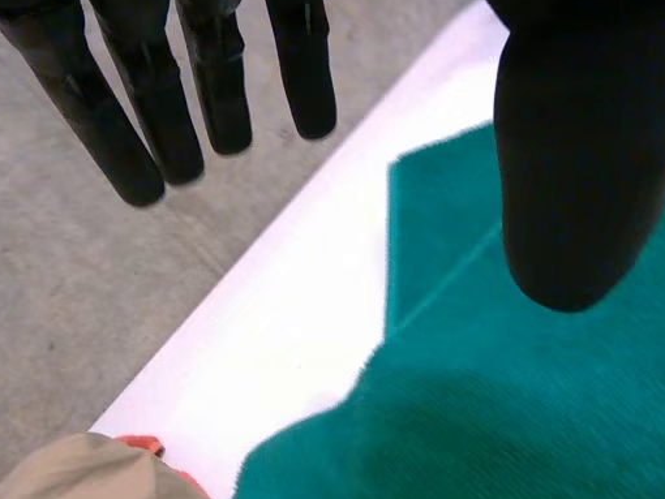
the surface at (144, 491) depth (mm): 270
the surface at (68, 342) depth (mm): 592
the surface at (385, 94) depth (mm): 857
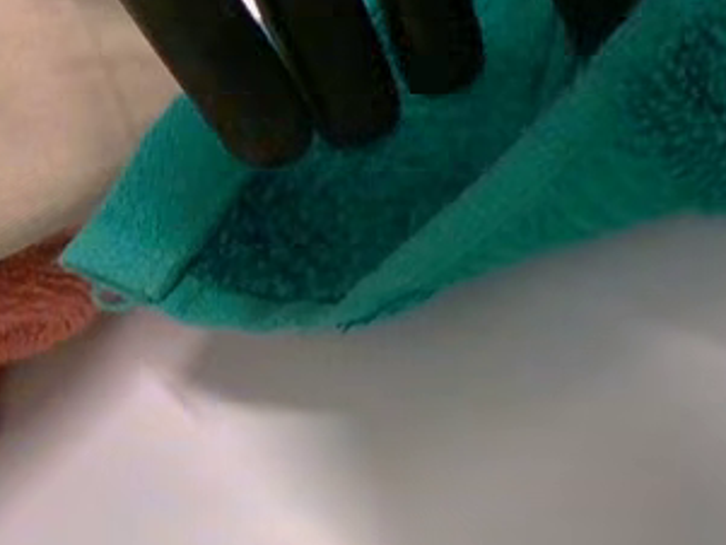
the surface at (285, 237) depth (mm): 162
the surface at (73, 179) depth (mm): 170
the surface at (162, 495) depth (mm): 181
